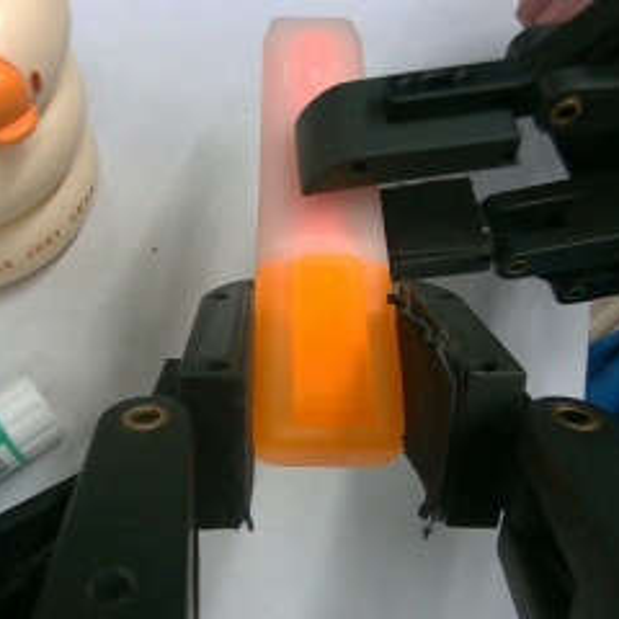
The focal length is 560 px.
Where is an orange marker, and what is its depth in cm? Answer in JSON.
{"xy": [328, 380], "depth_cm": 8.4}
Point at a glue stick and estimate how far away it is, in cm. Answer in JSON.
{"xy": [1, 432], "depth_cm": 16.6}
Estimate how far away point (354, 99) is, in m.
0.09
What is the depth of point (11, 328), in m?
0.20
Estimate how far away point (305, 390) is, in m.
0.08
